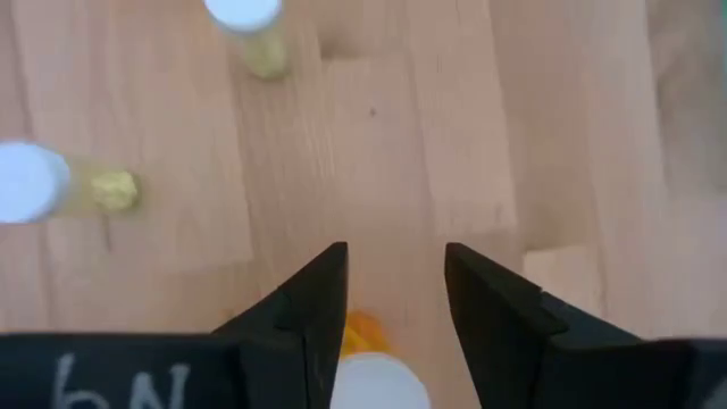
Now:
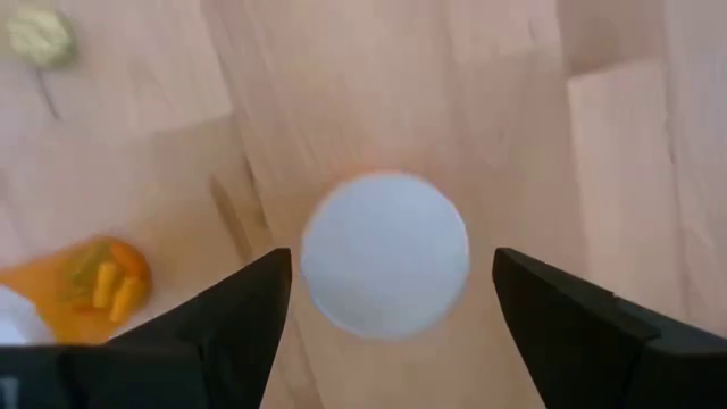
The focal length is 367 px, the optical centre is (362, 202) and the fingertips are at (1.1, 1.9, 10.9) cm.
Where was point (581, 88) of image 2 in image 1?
[533, 260]
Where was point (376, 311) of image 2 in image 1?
out of view
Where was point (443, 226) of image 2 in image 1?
[416, 401]
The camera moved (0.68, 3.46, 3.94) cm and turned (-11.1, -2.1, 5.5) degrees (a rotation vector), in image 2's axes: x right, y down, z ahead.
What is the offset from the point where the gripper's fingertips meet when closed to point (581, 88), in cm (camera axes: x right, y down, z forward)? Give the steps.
Same point in image 1: (533, 260)
Lens distortion: small
With the camera's turn undone = (533, 260) rotated by (11.1, 2.1, -5.5) degrees = (550, 171)
Shift in y = 171 - 88 = 83 px
Pixels from centre = 171 - 202 = -31 px
Depth = (focal length * move down - pixels from centre * move ahead) / shift = (367 * 3.46 - (-31) * 3.94) / 83 = (1269.82 - (-122.14)) / 83 = 1391.96 / 83 = 16.8 cm
Right of the camera ≈ 10.2 cm
Down from the camera ≈ -5.3 cm
From the fingertips = (right, down, depth) - fingertips = (10.2, -5.3, 16.8) - (1.1, 1.9, 10.9) = (9.1, -7.2, 5.9) cm
Between the fingers? no
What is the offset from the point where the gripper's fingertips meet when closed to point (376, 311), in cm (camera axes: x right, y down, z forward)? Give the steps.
Same point in image 1: out of view, so can't triangulate
Estimated depth ≈ 9.8 cm
Right of the camera = (x - centre x) * depth / focal length = (376 - 362) * 9.8 / 367 = 0.4 cm
Down from the camera = (y - centre y) * depth / focal length = (311 - 202) * 9.8 / 367 = 2.9 cm
From the fingertips = (right, down, depth) - fingertips = (0.4, 2.9, 9.8) - (1.1, 1.9, 10.9) = (-0.7, 1.0, -1.1) cm
Between the fingers? yes
